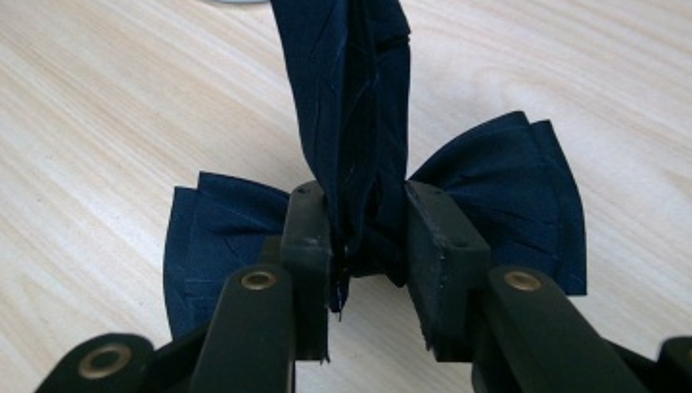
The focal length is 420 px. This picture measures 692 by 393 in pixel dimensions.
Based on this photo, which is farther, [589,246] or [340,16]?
[589,246]

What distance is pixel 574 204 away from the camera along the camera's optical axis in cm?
9.7

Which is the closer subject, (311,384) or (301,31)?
(301,31)

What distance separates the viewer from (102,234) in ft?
0.60

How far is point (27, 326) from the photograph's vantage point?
17.8cm

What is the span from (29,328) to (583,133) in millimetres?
249

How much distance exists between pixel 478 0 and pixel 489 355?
0.544ft

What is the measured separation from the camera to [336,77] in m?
0.08

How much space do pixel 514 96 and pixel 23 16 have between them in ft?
0.83

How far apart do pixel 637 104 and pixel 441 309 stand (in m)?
0.15

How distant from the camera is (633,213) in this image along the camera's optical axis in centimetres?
16.1

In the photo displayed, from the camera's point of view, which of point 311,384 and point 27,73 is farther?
point 27,73

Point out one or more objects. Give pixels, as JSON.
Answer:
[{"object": "navy bow tie", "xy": [499, 190]}]

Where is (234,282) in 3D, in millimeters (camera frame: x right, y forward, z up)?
(-19, 70, -15)

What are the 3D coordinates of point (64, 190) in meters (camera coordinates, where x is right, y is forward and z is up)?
(-0.133, 0.190, 0.003)

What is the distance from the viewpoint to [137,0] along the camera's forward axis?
0.684 feet

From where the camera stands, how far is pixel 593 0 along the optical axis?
0.593 feet

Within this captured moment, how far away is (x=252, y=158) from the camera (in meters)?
0.18
